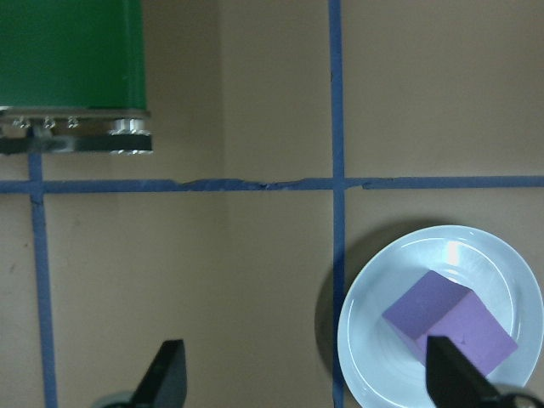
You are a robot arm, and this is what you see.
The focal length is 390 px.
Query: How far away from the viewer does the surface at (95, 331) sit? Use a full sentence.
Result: The distance from the camera to the surface at (95, 331) is 32 cm.
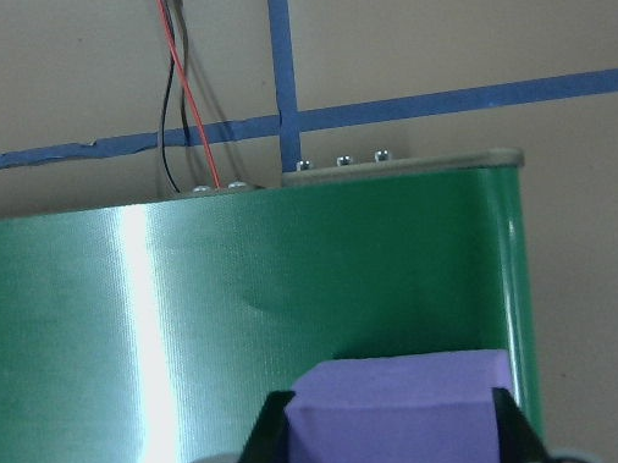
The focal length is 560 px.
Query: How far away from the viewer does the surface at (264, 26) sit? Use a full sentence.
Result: The distance from the camera to the surface at (264, 26) is 27 cm.
